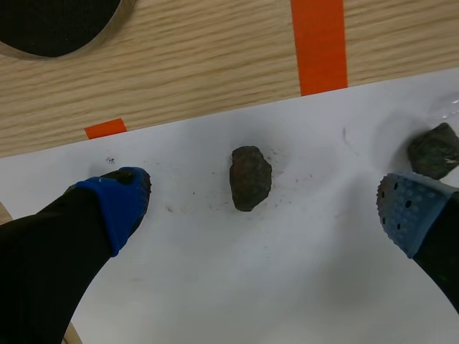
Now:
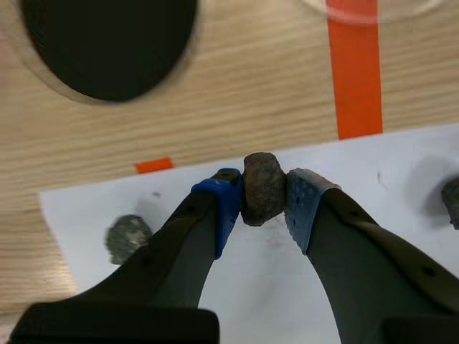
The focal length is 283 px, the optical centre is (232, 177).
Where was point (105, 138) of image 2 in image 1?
[47, 100]
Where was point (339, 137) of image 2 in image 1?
[301, 93]
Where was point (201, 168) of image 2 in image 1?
[156, 131]
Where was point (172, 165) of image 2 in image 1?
[125, 128]
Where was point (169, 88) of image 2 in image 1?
[112, 40]
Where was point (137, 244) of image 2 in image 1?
hidden
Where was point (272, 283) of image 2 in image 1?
[238, 249]
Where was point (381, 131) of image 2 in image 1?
[345, 85]
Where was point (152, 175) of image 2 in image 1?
[103, 139]
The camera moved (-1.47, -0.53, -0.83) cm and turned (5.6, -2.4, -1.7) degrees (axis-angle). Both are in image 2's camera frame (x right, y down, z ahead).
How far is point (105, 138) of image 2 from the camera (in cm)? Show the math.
Same point in image 1: (47, 100)
Lens distortion: small
With the camera's turn undone = (47, 100) rotated by (-5.6, 2.4, 1.7) degrees = (69, 126)
Disparity in x = 69 - 105 = -36 px
Pixels from centre = 69 - 232 = -163 px
Depth = (focal length * move right - pixels from centre * move ahead) / disparity = (283 * (-1.47) - (-163) * (-0.83)) / (-36) = (-416.01 - 135.29) / (-36) = -551.3 / (-36) = 15.3 cm
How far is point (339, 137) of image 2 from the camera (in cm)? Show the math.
Same point in image 1: (301, 93)
Lens distortion: small
With the camera's turn undone = (301, 93) rotated by (-5.6, 2.4, 1.7) degrees = (314, 124)
Disparity in x = 314 - 339 = -25 px
Pixels from centre = 314 - 232 = 82 px
Depth = (focal length * move right - pixels from centre * move ahead) / disparity = (283 * (-1.47) - 82 * (-0.83)) / (-25) = (-416.01 - (-68.06)) / (-25) = -347.95 / (-25) = 13.9 cm
